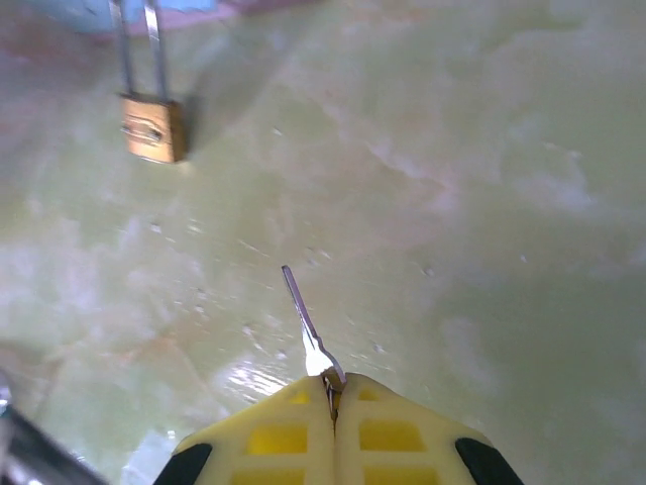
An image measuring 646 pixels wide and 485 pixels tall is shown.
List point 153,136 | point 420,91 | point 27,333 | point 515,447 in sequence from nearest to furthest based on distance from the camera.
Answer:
point 515,447 → point 420,91 → point 153,136 → point 27,333

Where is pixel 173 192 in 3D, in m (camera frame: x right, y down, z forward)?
(-0.070, -0.023, 0.181)

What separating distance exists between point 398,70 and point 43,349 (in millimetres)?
222

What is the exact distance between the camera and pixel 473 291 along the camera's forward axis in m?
0.124

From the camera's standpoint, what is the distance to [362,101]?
146mm

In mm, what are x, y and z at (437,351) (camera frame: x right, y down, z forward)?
(36, 35, 127)

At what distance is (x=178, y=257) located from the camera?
175 millimetres

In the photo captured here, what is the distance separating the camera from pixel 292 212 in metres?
0.154

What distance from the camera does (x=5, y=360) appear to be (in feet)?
0.718

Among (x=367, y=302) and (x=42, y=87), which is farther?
(x=42, y=87)

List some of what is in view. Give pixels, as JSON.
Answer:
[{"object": "key", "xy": [303, 318]}]

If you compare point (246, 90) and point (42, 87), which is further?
point (42, 87)

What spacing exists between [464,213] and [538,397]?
0.194 feet

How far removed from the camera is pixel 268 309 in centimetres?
15.4

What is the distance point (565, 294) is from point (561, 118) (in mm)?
53

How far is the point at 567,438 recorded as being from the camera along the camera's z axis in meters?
0.110

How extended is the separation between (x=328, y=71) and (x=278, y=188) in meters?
0.050

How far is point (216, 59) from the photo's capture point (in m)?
0.178
